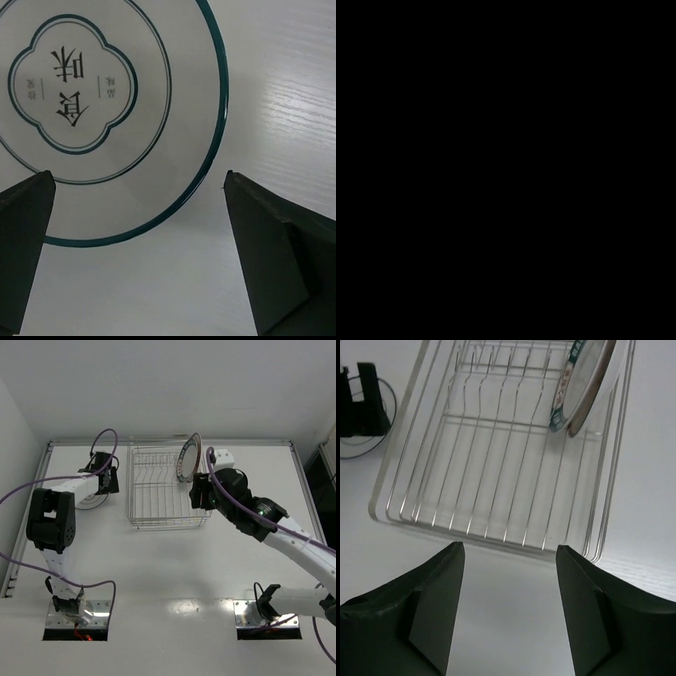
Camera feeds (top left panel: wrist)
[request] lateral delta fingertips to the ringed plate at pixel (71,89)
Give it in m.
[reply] left by 0.040 metres
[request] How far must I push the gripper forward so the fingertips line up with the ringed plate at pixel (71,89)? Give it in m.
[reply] approximately 0.062 metres
